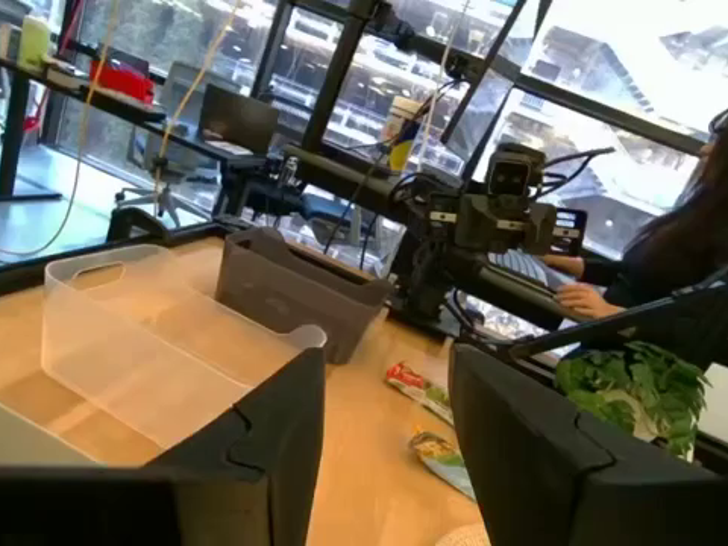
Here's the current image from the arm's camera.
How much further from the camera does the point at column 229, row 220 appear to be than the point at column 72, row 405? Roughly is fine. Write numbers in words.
Forty-nine centimetres
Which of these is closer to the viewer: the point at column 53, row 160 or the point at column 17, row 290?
The point at column 17, row 290
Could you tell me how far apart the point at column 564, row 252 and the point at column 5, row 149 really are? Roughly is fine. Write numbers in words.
Two hundred eighty-one centimetres
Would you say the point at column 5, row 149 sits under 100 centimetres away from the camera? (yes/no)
No
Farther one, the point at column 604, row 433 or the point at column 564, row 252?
The point at column 564, row 252
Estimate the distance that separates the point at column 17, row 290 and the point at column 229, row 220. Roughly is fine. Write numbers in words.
Forty-two centimetres
